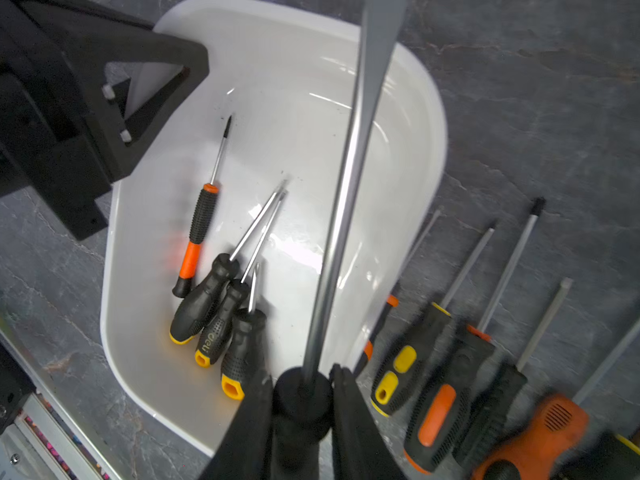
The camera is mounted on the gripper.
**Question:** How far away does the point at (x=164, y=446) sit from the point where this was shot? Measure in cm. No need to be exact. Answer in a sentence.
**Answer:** The z-distance from the camera to the point at (x=164, y=446) is 24 cm.

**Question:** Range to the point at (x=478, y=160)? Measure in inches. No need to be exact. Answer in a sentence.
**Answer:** The distance between the lens and the point at (x=478, y=160) is 8 in.

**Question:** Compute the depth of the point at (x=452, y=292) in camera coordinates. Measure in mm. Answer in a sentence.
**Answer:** Looking through the camera, the point at (x=452, y=292) is about 213 mm away.

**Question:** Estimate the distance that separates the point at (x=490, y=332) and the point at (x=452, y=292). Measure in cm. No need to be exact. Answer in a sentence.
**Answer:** In the real scene, the point at (x=490, y=332) and the point at (x=452, y=292) are separated by 4 cm, point to point.

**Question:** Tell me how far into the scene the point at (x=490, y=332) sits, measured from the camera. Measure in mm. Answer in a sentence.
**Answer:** The camera is separated from the point at (x=490, y=332) by 213 mm.

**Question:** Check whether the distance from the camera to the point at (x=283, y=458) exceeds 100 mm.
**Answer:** no

